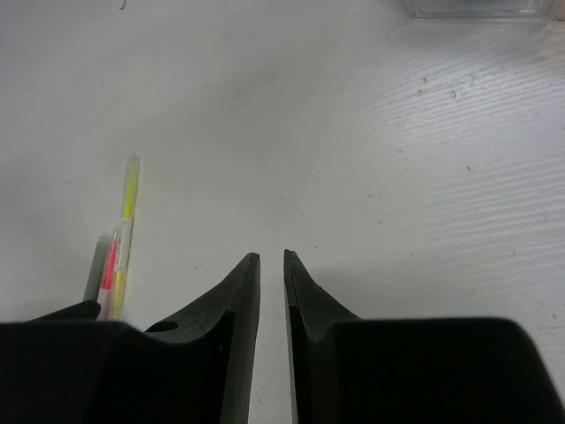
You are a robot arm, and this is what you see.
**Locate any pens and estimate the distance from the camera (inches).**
[111, 254], 12.1 in

